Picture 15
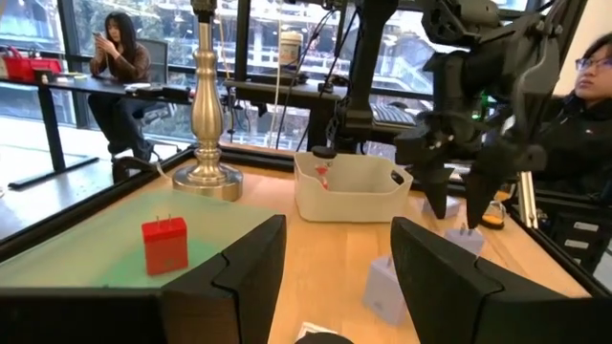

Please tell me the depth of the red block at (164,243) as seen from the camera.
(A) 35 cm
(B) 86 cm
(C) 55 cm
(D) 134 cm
(A) 35 cm
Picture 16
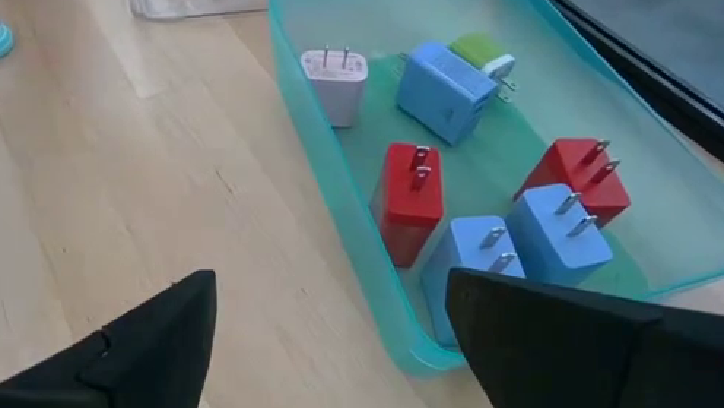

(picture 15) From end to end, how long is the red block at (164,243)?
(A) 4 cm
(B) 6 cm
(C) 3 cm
(B) 6 cm
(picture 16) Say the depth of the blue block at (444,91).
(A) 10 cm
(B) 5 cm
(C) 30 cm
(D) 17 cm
(C) 30 cm
